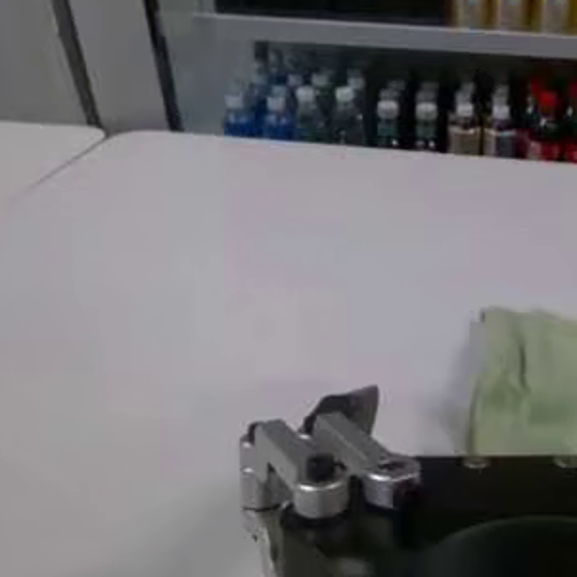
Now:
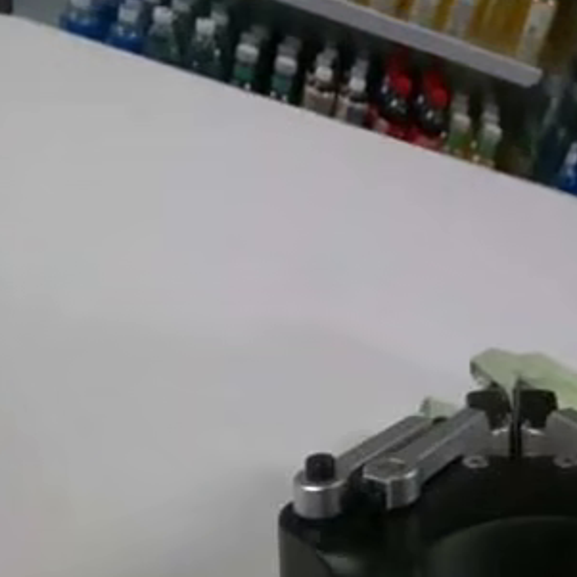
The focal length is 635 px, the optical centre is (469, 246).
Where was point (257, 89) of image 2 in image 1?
[401, 142]
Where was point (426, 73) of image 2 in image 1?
[570, 82]
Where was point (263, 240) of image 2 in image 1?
[401, 331]
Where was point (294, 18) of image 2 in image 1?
[427, 62]
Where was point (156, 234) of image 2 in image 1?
[274, 350]
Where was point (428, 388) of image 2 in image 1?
out of view
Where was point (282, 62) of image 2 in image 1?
[423, 109]
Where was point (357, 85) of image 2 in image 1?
[501, 113]
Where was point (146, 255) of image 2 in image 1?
[263, 381]
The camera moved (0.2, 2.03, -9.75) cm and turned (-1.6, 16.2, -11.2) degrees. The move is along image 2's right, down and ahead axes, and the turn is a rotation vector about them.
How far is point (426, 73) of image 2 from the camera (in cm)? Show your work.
In image 1: (570, 82)
Lens distortion: small
Without the rotation = (570, 82) rotated by (1.6, -16.2, 11.2) degrees = (422, 70)
Parallax in x = 422 - 426 = -4 px, too small to triangulate
Estimated depth: about 137.8 cm
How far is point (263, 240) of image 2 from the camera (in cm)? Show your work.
In image 1: (401, 331)
Lens distortion: small
Without the rotation = (401, 331) rotated by (1.6, -16.2, 11.2) degrees = (195, 285)
Parallax in x = 195 - 263 = -68 px
Pixels from centre = 195 - 469 = -274 px
Depth = (focal length * move right - pixels from centre * move ahead) / parallax = (635 * 0.2 - (-274) * (-9.75)) / (-68) = (127 - 2671.5) / (-68) = -2544.5 / (-68) = 37.4 cm
